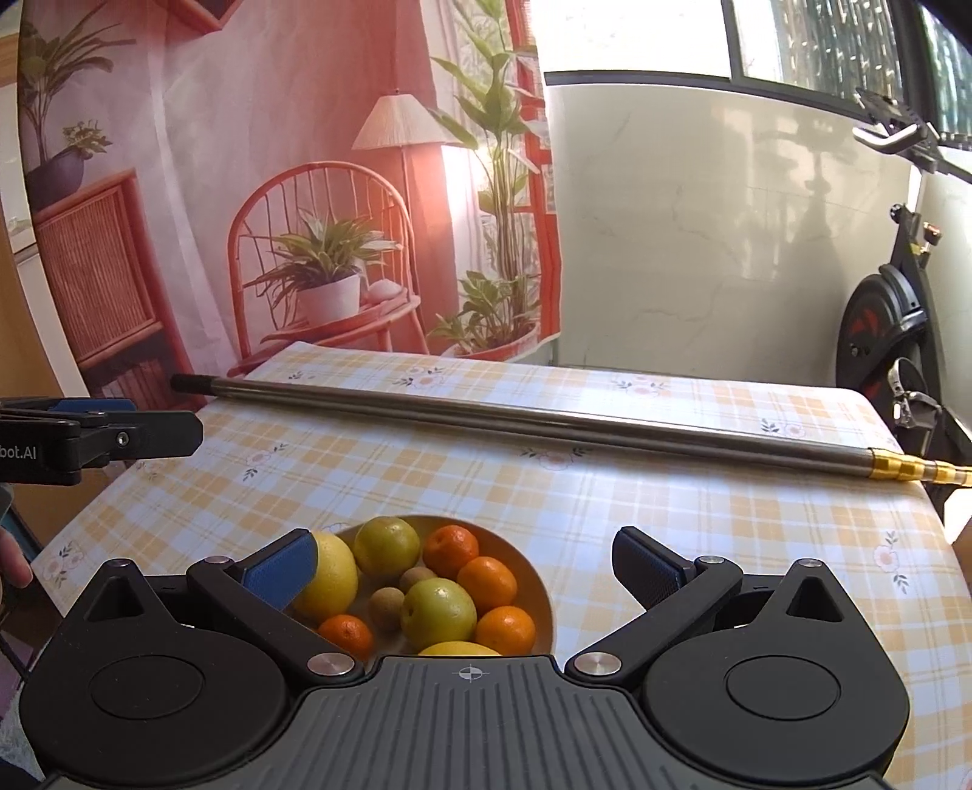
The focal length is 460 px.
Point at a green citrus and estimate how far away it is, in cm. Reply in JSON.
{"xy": [387, 544], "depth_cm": 30.1}
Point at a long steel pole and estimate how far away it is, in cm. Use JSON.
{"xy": [516, 422], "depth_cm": 45.2}
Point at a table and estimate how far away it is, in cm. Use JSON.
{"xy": [728, 535], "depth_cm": 31.2}
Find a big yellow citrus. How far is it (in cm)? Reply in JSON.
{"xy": [331, 573], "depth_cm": 27.5}
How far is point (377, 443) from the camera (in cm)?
47.7
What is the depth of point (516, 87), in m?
0.936
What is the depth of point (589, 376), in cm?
55.7
